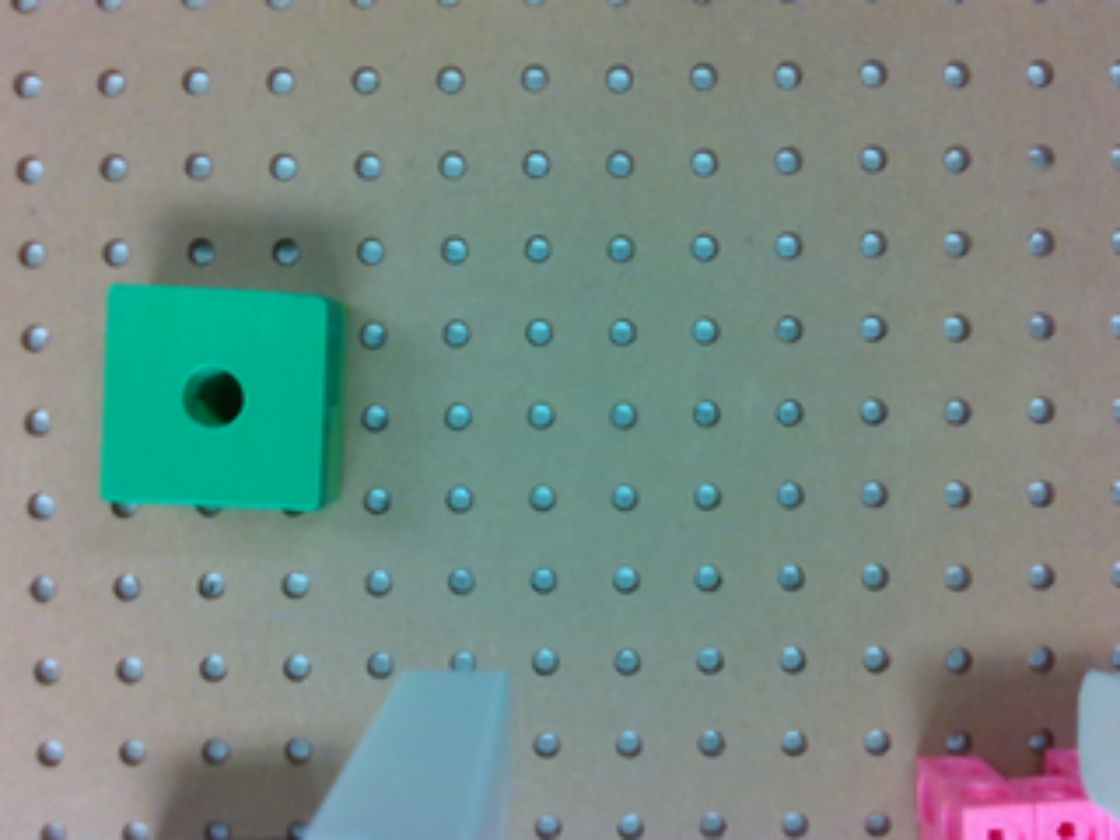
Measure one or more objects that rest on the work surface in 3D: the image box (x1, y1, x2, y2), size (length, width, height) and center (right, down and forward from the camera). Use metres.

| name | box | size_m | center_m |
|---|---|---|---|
| green square block | [102, 284, 346, 511] | [0.061, 0.059, 0.033] | [-0.093, -0.006, 0.311] |

